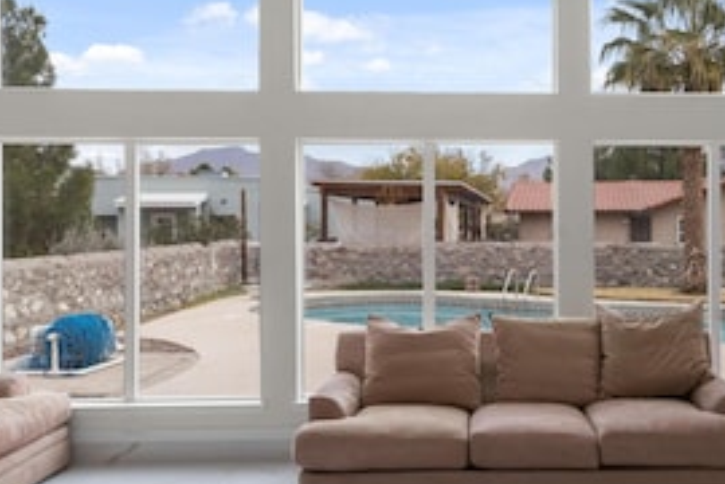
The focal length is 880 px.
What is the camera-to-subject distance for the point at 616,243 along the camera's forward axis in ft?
18.5

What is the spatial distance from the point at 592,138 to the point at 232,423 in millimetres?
2957

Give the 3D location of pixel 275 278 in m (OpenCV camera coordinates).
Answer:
(-0.52, 0.23, 5.83)

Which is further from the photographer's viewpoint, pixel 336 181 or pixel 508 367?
pixel 336 181

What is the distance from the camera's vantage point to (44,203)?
241 inches

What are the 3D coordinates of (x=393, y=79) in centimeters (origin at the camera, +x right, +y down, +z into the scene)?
(22, -106, 577)

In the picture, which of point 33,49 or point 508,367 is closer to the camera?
point 508,367

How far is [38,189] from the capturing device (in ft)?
20.1

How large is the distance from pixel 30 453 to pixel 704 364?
381cm

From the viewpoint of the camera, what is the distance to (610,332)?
5.01 m

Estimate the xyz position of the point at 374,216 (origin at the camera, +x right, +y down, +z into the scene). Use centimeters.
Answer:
(11, -17, 591)

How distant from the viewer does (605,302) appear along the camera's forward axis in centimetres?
564

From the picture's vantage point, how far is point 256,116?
19.2 feet

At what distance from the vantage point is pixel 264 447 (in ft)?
18.8

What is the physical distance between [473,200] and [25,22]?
10.1 feet

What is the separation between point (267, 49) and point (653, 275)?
2927 mm

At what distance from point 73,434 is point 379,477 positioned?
94.8 inches

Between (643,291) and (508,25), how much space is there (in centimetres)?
199

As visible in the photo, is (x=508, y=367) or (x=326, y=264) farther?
(x=326, y=264)

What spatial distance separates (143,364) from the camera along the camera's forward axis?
6.02 m

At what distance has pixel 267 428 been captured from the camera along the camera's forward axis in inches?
229
